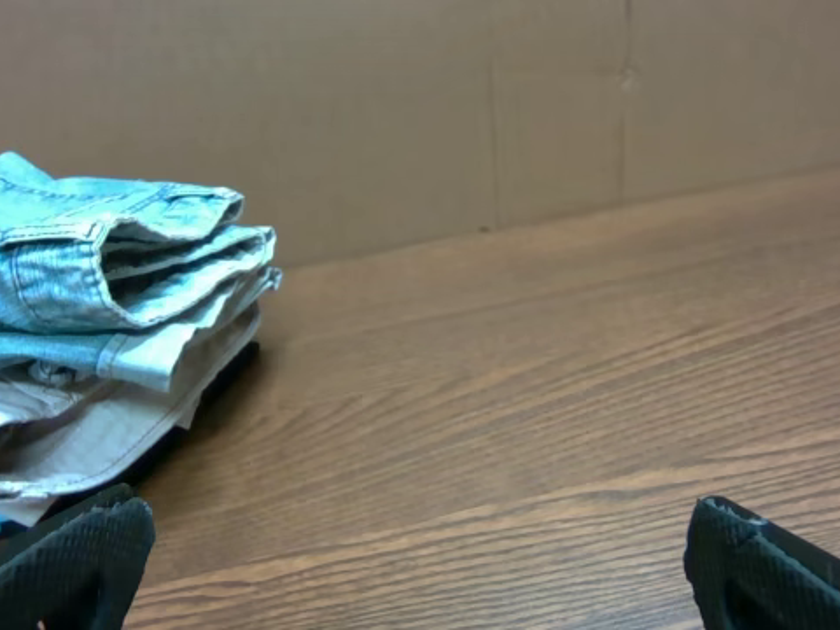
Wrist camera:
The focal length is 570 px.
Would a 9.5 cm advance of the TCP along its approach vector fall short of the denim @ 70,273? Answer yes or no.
yes
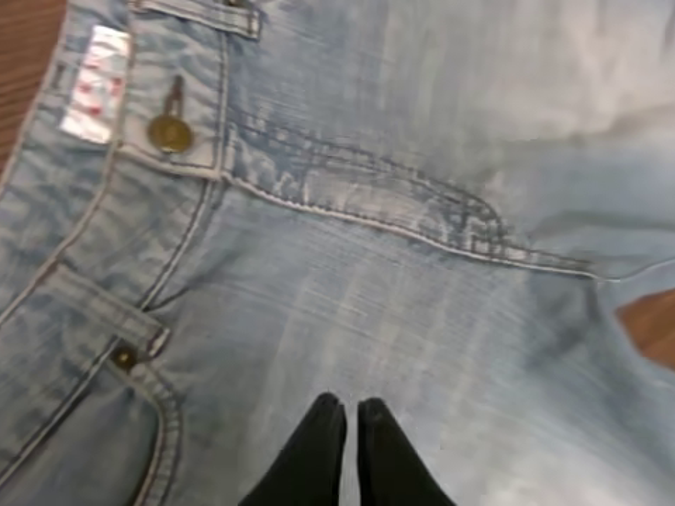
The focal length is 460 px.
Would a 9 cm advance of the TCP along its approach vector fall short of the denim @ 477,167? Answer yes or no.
yes
